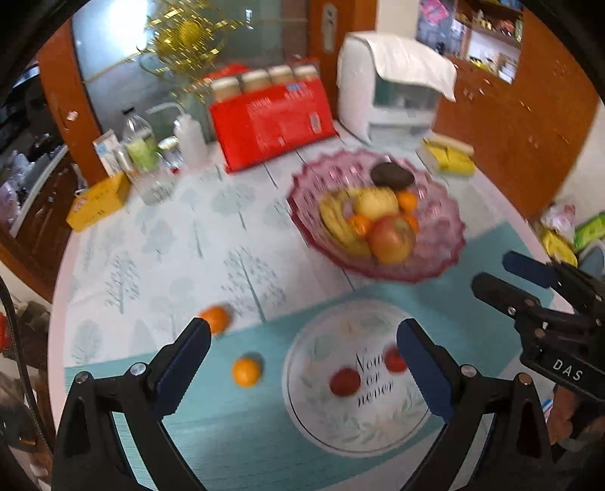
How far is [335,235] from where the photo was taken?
0.309 m

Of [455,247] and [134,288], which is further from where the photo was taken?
[134,288]

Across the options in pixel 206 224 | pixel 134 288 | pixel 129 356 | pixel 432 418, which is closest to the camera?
pixel 432 418

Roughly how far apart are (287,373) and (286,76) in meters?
0.553

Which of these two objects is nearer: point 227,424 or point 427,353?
point 427,353

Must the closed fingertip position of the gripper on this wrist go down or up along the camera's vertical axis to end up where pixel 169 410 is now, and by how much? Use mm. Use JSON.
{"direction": "down", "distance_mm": 22}

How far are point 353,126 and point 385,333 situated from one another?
0.497 metres

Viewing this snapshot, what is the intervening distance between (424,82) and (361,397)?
610 millimetres

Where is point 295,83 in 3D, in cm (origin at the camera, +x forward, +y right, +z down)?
(40.1, -1.2, -37.2)

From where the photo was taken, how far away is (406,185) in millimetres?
339

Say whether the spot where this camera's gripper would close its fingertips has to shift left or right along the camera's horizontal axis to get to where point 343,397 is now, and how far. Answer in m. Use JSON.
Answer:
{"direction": "right", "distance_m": 0.050}

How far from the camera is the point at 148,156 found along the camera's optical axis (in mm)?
423

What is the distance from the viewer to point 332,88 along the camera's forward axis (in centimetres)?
53.0

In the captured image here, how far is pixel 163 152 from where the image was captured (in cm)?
45.3

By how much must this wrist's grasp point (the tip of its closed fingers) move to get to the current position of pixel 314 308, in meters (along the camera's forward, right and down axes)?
(0.169, 0.018, 0.034)

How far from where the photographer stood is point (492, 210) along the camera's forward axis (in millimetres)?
416

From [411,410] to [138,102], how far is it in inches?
32.70

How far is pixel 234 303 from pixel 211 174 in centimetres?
31.3

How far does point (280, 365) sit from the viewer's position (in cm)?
25.8

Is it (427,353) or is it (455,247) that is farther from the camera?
(455,247)

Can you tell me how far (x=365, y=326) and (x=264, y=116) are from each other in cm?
42.2

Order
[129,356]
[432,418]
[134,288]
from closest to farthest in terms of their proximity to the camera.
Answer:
[432,418] < [129,356] < [134,288]

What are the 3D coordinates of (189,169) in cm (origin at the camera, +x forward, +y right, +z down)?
(48.3, -26.8, -20.7)

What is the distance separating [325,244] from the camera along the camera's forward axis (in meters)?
0.291

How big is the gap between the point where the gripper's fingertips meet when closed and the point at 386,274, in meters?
0.154

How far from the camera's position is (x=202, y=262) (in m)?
0.339

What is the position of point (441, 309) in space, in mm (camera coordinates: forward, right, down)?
(293, 208, 79)
